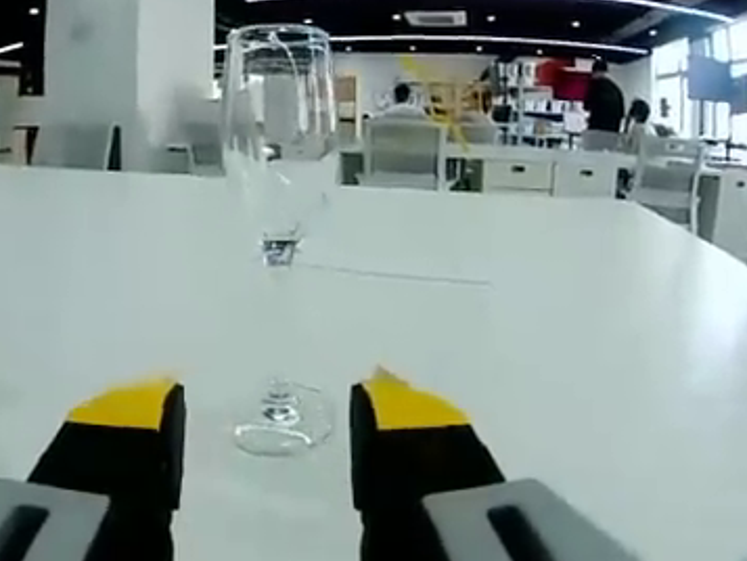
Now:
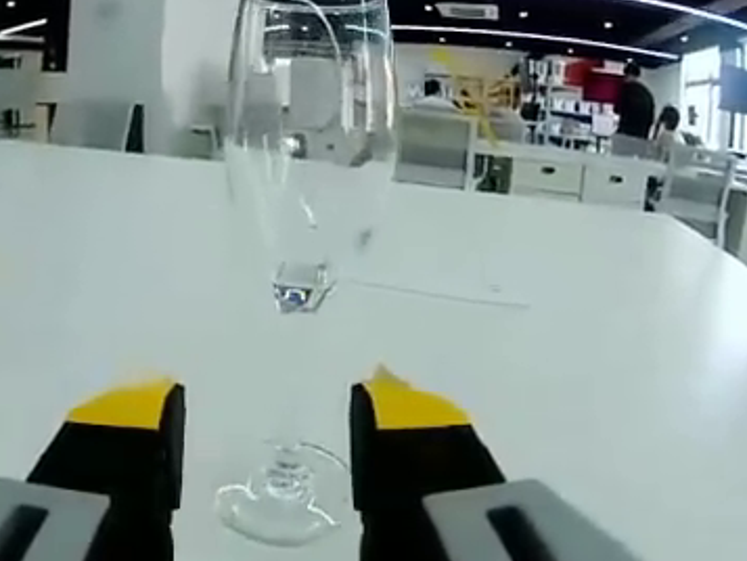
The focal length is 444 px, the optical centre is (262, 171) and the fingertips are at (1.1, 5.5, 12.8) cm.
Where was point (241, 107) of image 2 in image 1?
[230, 121]
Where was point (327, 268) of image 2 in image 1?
[299, 230]
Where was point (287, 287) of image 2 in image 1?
[268, 244]
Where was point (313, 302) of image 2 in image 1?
[287, 255]
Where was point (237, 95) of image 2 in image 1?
[227, 111]
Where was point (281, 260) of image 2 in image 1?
[263, 230]
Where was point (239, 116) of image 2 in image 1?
[229, 128]
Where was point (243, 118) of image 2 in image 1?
[232, 130]
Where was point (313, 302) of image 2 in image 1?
[287, 255]
